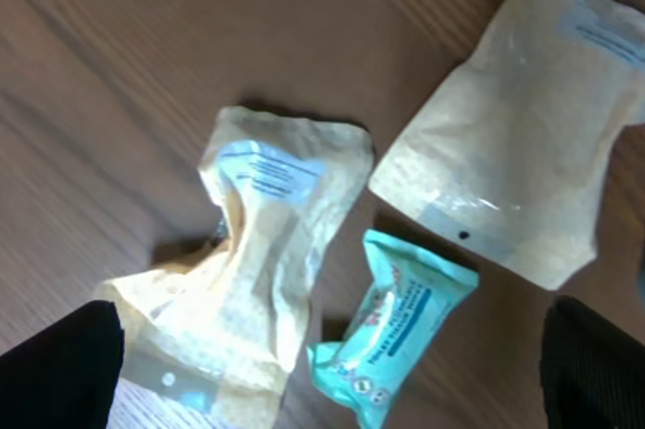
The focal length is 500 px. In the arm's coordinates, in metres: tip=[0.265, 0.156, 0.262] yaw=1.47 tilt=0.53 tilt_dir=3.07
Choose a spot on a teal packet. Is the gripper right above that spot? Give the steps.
Teal packet: pixel (362, 366)
Where the gripper would land: (305, 229)
Gap right in the picture ≈ 0.037 m
Gap up in the picture ≈ -0.087 m
Picture right, in the arm's axes = (cos(yaw), sin(yaw)) = (cos(1.47), sin(1.47)) = (0.101, 0.995)
Picture up, in the arm's axes = (-sin(yaw), cos(yaw)) = (-0.995, 0.101)
Move = gap right × picture right + gap up × picture up = 0.037 × (0.101, 0.995) + (-0.087) × (-0.995, 0.101) = (0.090, 0.028) m
New position = tip + move = (0.265, 0.156) + (0.090, 0.028) = (0.355, 0.184) m
Distance to move = √(0.090² + 0.028²) = 0.094 m
Lined up (within 0.02 m)? 0.094 ≥ 0.02, so no
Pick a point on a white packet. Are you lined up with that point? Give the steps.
White packet: pixel (578, 69)
Where the gripper would land: (305, 229)
Gap right in the picture ≈ 0.176 m
Gap up in the picture ≈ 0.107 m
Picture right, in the arm's axes = (cos(yaw), sin(yaw)) = (cos(1.47), sin(1.47)) = (0.101, 0.995)
Picture up, in the arm's axes = (-sin(yaw), cos(yaw)) = (-0.995, 0.101)
Move = gap right × picture right + gap up × picture up = 0.176 × (0.101, 0.995) + 0.107 × (-0.995, 0.101) = (-0.089, 0.186) m
New position = tip + move = (0.265, 0.156) + (-0.089, 0.186) = (0.176, 0.342) m
Distance to move = √((-0.089)² + 0.186²) = 0.206 m
Lined up (within 0.02 m)? 0.206 ≥ 0.02, so no
